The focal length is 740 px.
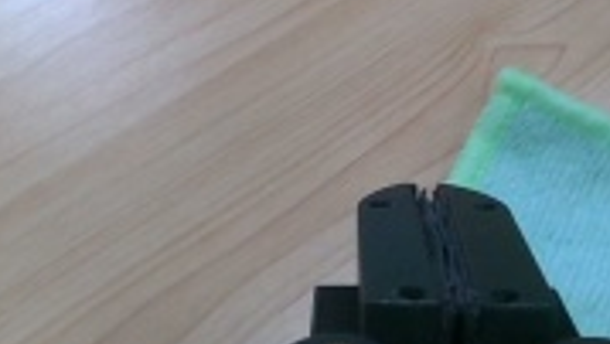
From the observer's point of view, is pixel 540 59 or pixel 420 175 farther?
pixel 540 59

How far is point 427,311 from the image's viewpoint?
3.31 inches

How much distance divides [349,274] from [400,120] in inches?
1.81

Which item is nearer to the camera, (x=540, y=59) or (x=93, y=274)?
(x=93, y=274)

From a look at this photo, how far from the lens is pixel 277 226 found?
17.1 centimetres

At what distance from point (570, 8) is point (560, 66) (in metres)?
0.02

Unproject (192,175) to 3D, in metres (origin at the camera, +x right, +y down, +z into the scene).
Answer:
(-0.026, 0.001, 0.181)

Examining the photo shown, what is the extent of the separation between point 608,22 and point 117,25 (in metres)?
0.14

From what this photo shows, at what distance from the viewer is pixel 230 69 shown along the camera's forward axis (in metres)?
0.20

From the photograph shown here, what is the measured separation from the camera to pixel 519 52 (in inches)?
7.91

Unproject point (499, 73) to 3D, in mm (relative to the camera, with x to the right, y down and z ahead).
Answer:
(52, -26, 197)

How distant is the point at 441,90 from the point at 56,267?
0.10 m

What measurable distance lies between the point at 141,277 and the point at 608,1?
150mm

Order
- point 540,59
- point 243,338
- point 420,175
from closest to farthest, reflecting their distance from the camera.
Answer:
1. point 243,338
2. point 420,175
3. point 540,59

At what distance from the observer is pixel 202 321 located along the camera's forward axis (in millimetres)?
158

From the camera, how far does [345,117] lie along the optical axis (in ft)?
0.62

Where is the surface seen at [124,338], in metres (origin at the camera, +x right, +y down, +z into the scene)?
(-0.038, 0.035, 0.157)

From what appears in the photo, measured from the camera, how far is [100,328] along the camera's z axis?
0.520 ft

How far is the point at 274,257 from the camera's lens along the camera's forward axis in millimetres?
166

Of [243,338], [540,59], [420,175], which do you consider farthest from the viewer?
[540,59]

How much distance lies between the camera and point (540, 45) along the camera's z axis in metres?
0.20

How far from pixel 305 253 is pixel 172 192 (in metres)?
0.04

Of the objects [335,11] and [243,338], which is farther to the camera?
[335,11]
